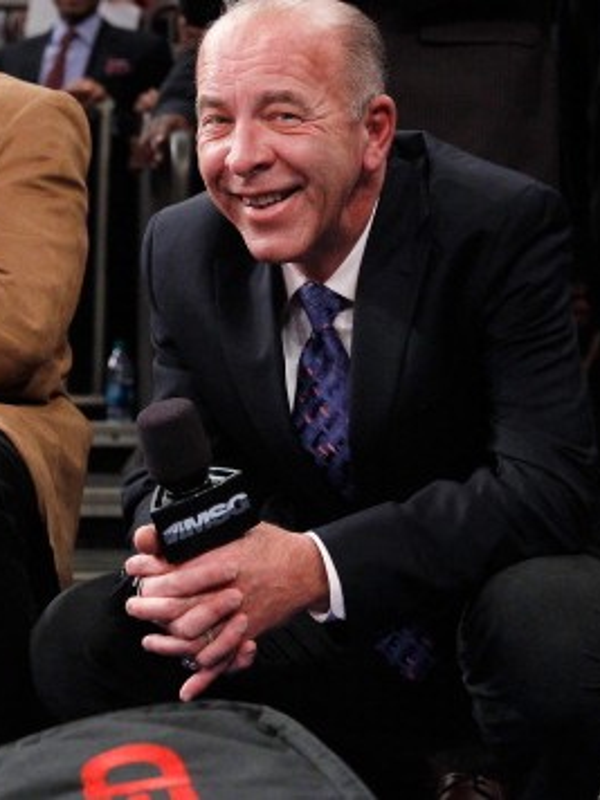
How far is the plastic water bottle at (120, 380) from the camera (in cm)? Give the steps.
Endpoints: (119, 340), (118, 420)
True size ~ 21.8 cm
Size in pixels = sqrt((119 - 118)**2 + (420 - 340)**2) = 80 px
Focal length ~ 2460 px
Depth = focal length * true size / size in pixels = 2460 * 21.8 / 80 = 670.4 cm
